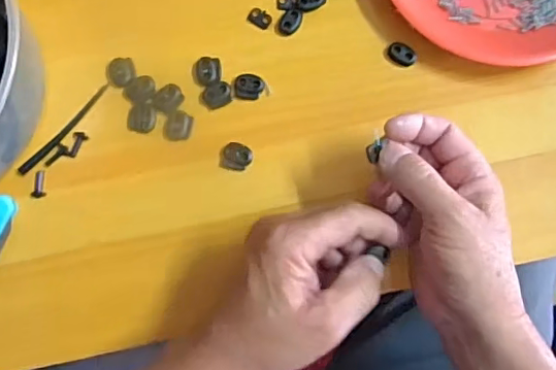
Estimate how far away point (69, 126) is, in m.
0.429
